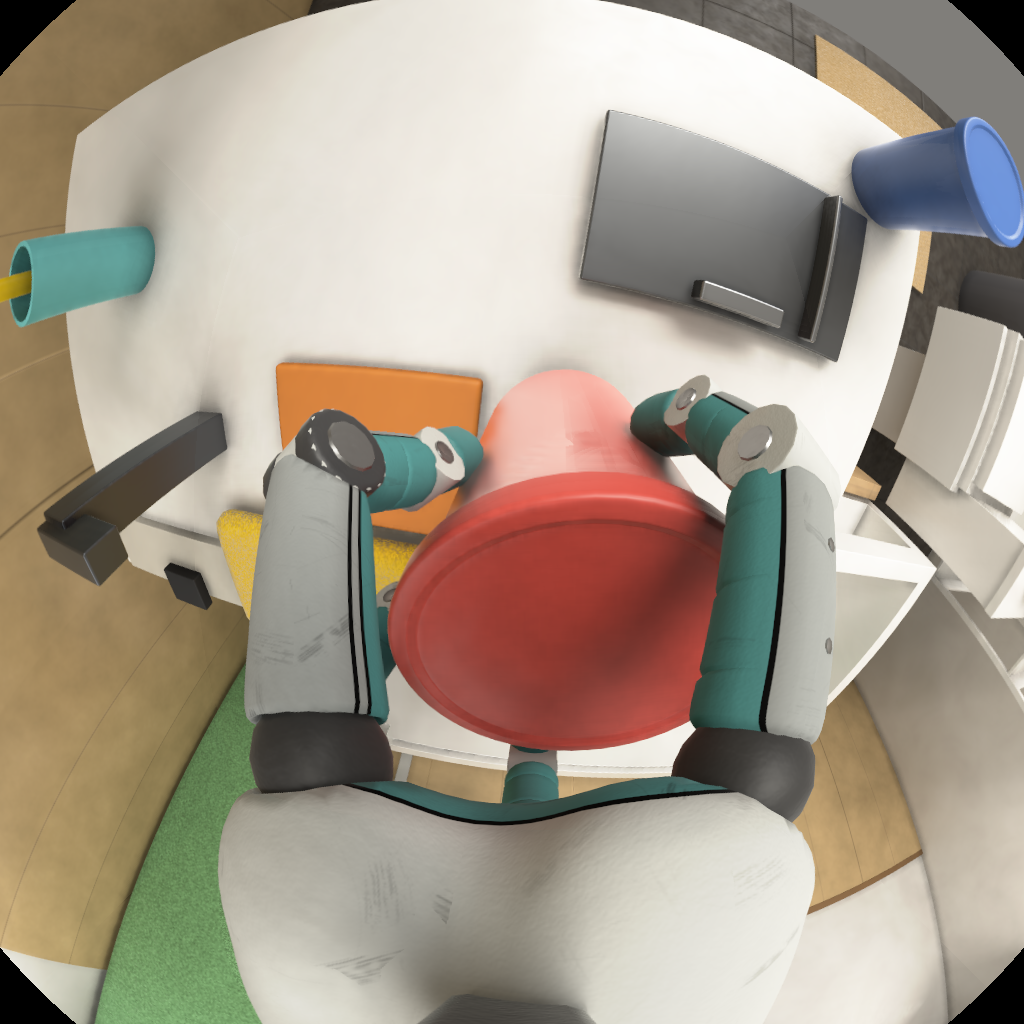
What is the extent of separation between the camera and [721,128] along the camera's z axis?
0.15 meters

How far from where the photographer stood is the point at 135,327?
0.789 ft

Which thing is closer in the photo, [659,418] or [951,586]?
[659,418]

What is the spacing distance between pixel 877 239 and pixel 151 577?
1.38m

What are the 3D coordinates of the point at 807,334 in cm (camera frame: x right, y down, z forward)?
(19.4, -11.6, 19.8)

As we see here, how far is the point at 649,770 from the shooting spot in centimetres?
106.0

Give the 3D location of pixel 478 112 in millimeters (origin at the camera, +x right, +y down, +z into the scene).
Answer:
(-21, -251, 165)

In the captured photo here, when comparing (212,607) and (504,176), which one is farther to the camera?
(212,607)

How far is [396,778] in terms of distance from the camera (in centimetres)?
111.7

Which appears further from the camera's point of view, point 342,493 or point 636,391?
point 636,391

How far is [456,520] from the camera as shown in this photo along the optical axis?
0.07m

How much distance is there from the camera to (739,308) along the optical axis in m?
0.20

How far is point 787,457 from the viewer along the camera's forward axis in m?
0.05

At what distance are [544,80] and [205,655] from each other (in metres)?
1.47

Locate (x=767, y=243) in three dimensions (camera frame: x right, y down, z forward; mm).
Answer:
(163, -172, 183)

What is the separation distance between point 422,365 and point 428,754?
1.16 meters

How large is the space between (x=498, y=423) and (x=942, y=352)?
4.191 ft

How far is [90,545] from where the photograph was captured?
0.13 metres

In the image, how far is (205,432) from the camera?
0.27 metres

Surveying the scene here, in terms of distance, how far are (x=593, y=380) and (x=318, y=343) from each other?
8.08 inches

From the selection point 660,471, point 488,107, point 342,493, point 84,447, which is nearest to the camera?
point 342,493

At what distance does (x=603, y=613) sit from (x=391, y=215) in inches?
10.45

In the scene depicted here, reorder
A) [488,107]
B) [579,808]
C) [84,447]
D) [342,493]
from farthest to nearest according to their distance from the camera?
[84,447] → [488,107] → [342,493] → [579,808]
